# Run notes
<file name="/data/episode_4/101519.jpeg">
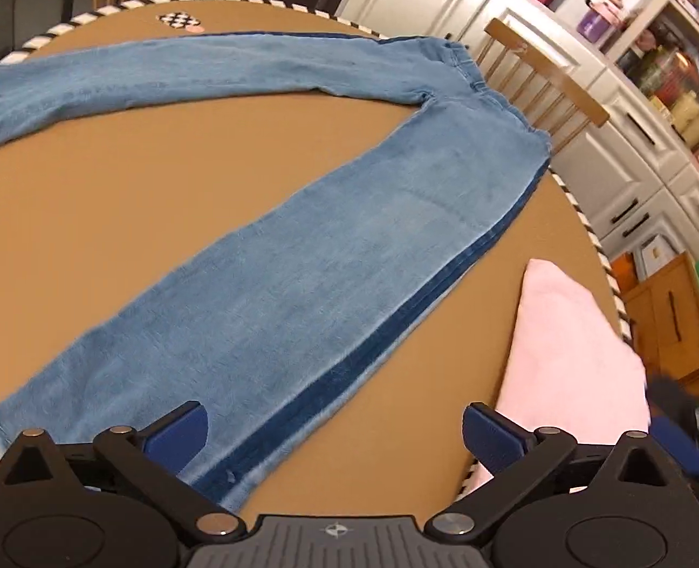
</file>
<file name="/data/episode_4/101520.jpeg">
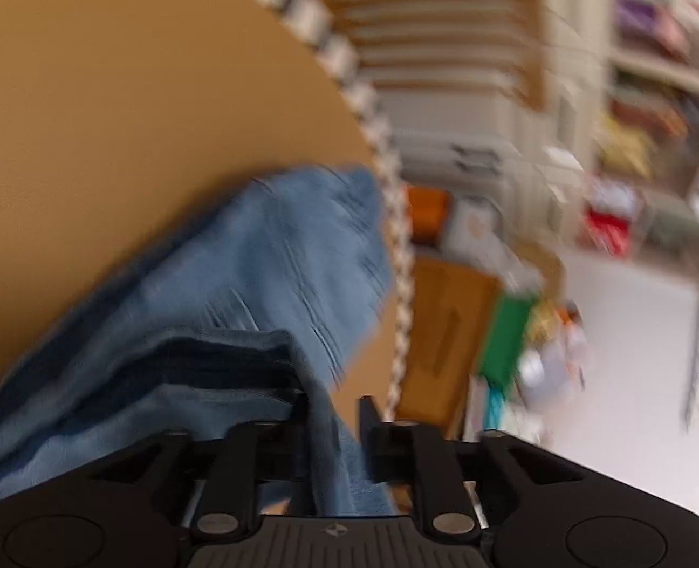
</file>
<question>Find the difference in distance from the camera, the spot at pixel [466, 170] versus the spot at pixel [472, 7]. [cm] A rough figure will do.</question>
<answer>Around 66 cm, I think.</answer>
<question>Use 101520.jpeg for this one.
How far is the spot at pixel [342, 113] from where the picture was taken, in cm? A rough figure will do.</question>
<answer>Its depth is about 29 cm.</answer>
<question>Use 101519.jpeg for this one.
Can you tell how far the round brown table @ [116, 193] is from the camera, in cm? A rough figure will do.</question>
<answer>The round brown table @ [116, 193] sits about 28 cm away.</answer>
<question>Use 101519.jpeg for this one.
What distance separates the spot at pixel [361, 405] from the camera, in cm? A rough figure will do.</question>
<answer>It's about 26 cm away.</answer>
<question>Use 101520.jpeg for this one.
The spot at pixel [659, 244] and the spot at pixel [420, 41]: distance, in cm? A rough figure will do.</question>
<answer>I'd say 123 cm.</answer>
